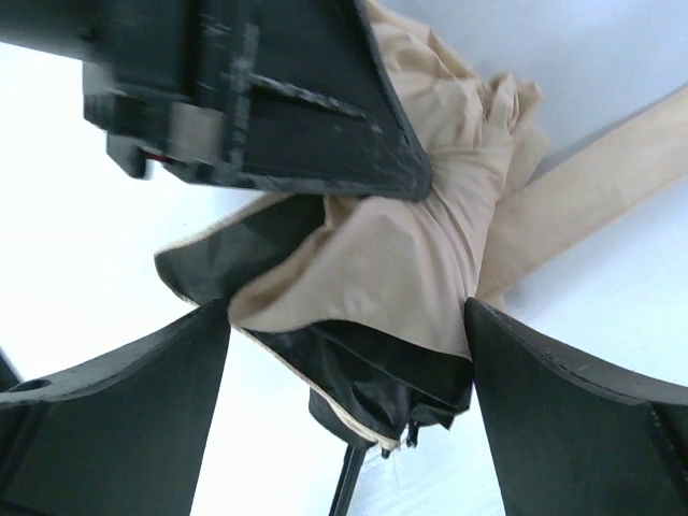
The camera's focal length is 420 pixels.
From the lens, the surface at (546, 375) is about 8.6 cm away.
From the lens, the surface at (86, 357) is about 24.8 cm away.
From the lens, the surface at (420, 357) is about 14.0 cm away.
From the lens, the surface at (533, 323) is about 20.0 cm away.
